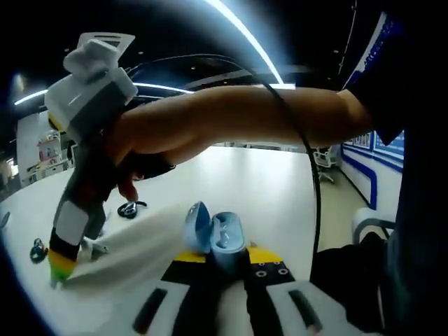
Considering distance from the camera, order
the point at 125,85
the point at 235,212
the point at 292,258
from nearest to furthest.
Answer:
the point at 125,85 → the point at 292,258 → the point at 235,212

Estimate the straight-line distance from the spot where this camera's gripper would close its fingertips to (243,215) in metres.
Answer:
0.063

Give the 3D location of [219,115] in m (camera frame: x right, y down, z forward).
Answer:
(-0.006, -0.048, 0.110)

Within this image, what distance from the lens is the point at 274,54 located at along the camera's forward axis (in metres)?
2.343

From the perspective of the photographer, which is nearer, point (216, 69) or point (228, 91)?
point (228, 91)

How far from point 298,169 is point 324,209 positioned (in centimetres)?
147.9

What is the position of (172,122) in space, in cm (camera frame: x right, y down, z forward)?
(-3.9, -3.8, 9.5)

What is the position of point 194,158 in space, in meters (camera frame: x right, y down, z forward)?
(-0.130, -0.070, 0.569)

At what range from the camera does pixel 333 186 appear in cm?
214.1

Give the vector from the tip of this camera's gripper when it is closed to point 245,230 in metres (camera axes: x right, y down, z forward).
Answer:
(0.023, 0.009, 0.029)

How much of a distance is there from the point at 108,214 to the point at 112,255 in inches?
3.87

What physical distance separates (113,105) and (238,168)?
37.2cm

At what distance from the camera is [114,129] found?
7.2 cm

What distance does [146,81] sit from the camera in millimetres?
3177

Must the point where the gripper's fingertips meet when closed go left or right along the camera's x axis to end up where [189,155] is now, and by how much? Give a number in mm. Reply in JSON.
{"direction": "left", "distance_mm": 34}

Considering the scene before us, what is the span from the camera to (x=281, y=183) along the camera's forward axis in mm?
293

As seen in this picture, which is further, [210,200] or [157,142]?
[210,200]

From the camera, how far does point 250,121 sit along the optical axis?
0.115 m

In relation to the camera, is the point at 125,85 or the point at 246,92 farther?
the point at 246,92

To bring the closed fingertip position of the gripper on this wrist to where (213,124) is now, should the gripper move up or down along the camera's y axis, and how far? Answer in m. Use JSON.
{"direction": "up", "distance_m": 0.092}

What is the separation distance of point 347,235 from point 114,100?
5.257ft

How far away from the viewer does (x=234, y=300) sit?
73mm

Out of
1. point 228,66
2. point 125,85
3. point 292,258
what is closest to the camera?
point 125,85

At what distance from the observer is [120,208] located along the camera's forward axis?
0.171m

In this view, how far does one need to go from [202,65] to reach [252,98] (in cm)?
409.4

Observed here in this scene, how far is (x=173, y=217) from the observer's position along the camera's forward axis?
0.572ft

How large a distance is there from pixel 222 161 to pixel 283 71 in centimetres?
397.2
